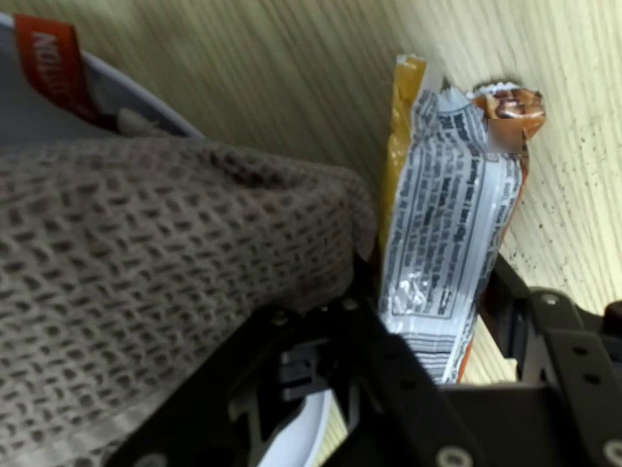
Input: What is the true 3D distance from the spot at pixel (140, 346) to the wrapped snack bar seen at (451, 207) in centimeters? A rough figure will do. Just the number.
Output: 9
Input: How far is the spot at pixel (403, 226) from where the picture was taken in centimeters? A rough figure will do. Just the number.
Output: 13
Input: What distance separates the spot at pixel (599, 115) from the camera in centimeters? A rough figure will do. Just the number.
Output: 15
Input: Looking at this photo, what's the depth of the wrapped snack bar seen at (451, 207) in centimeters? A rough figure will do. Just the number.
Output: 13
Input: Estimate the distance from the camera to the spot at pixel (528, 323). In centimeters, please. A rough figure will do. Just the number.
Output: 12
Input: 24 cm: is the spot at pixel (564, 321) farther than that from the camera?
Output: no
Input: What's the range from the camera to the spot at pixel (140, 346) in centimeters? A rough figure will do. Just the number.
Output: 12
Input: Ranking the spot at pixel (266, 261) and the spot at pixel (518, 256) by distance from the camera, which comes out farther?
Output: spot at pixel (518, 256)
